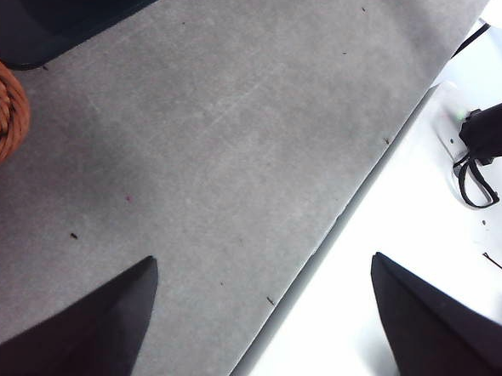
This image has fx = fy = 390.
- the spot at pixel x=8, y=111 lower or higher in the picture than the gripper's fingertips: Higher.
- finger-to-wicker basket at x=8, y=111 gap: 17.4 centimeters.
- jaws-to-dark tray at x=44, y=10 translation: 16.4 centimeters left, 8.3 centimeters up and 20.4 centimeters forward.
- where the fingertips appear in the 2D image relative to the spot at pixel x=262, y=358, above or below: Above.
